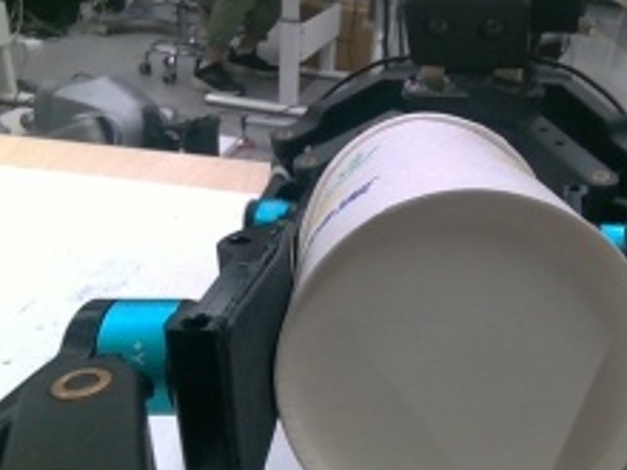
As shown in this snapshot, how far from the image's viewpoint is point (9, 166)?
55.9 centimetres

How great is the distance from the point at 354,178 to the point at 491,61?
4.59 inches

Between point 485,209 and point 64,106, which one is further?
point 64,106

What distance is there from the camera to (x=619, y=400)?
0.082m

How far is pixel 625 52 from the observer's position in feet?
10.929

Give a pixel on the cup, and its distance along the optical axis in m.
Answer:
[468, 348], 0.085 m

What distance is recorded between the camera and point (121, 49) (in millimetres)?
3550

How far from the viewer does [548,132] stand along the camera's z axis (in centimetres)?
19.3

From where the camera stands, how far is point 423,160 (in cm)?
9.9

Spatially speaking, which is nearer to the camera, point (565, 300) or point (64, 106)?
point (565, 300)

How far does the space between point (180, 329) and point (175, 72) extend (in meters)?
3.216

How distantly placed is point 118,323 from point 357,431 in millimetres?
37

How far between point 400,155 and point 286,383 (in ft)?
0.155

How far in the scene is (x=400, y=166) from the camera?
9.9cm

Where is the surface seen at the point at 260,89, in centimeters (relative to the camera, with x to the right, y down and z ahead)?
(-23.6, -68.7, 303.1)

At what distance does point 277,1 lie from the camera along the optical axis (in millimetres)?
3007

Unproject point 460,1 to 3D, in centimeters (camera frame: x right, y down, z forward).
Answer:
(4.6, -7.3, 19.2)

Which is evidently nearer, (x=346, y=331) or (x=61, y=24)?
(x=346, y=331)
